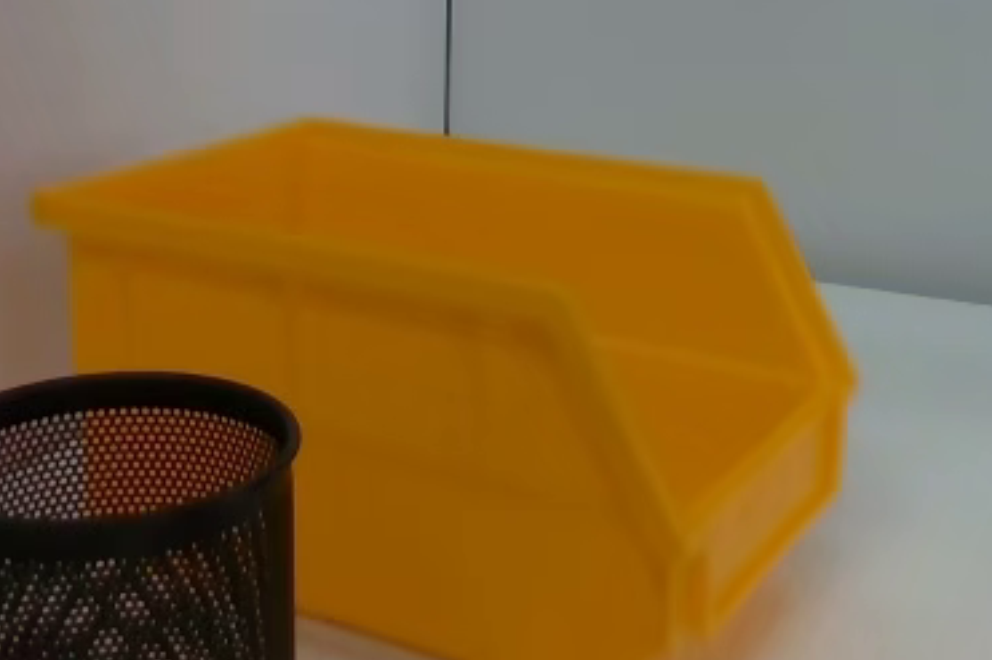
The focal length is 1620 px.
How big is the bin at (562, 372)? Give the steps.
True span ≈ 23.6 cm
Edges: (77, 354), (840, 458)
Span in pixels = sqrt((840 - 77)^2 + (458 - 354)^2) = 770 px
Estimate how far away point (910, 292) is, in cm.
84.0
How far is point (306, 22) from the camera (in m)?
0.760
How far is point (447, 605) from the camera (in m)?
0.448
